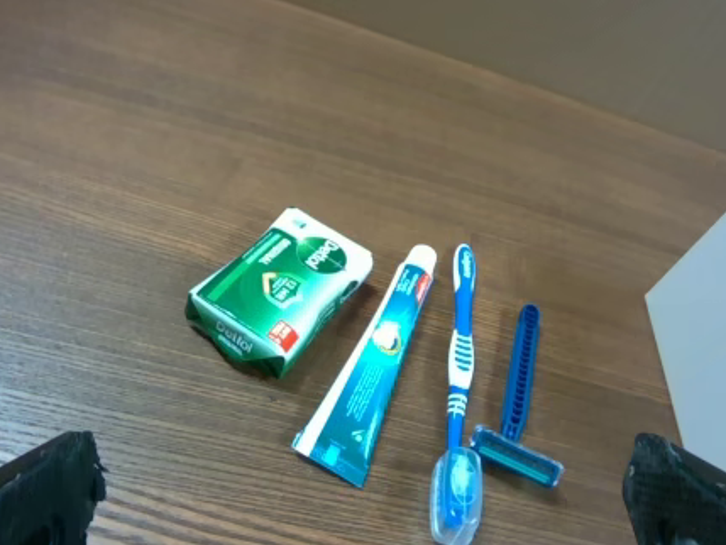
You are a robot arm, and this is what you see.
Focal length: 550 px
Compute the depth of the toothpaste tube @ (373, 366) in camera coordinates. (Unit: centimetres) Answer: 26.3 cm
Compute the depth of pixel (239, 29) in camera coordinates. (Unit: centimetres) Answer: 48.5 cm
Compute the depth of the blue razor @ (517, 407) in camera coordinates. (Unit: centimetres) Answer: 27.9 cm
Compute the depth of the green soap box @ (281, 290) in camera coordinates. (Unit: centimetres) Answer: 26.0 cm
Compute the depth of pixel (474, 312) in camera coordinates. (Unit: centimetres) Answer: 32.6 cm
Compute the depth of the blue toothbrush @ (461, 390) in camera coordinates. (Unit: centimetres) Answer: 27.2 cm
